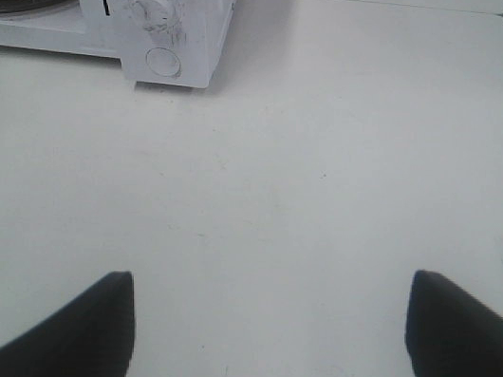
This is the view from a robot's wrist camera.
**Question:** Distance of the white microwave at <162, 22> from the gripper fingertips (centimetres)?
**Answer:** 38.0 centimetres.

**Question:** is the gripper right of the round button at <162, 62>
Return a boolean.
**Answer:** True

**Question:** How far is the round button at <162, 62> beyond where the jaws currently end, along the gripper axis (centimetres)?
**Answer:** 40.9 centimetres.

